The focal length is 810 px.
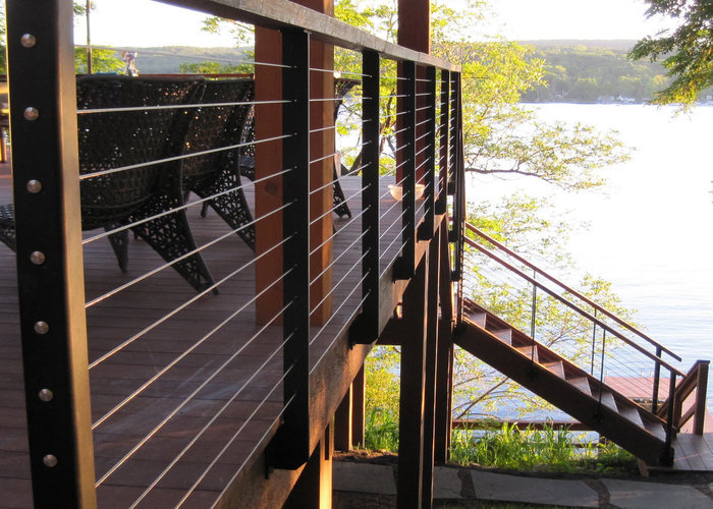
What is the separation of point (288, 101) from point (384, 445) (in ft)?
22.8

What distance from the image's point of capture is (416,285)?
3.98 meters

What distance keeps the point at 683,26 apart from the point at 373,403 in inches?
288

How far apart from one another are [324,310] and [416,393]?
198 centimetres

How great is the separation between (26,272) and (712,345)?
2063 cm

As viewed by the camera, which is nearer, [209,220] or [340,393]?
[340,393]

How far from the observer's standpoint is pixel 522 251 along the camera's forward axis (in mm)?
15141

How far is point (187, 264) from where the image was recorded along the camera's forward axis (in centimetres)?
274

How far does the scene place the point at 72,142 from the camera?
2.13ft

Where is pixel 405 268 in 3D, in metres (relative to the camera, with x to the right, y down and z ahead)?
(0.18, 0.05, 2.97)

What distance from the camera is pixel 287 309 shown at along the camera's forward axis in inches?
57.3

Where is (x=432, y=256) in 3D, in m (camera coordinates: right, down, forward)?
(0.45, 0.01, 4.82)

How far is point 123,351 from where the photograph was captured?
2043 mm

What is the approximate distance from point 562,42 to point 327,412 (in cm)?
2015

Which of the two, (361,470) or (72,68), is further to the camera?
(361,470)

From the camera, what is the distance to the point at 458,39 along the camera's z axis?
45.9ft

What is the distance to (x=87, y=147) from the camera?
241cm

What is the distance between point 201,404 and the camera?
1.66 m

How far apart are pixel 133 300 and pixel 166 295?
0.13 m

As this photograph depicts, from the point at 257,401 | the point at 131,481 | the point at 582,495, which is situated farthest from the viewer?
the point at 582,495

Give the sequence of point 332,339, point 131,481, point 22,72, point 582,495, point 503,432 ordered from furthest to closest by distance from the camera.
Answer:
point 503,432
point 582,495
point 332,339
point 131,481
point 22,72

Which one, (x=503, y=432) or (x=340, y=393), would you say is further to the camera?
(x=503, y=432)

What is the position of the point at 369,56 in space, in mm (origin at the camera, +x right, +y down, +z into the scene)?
(33, -513, 2105)
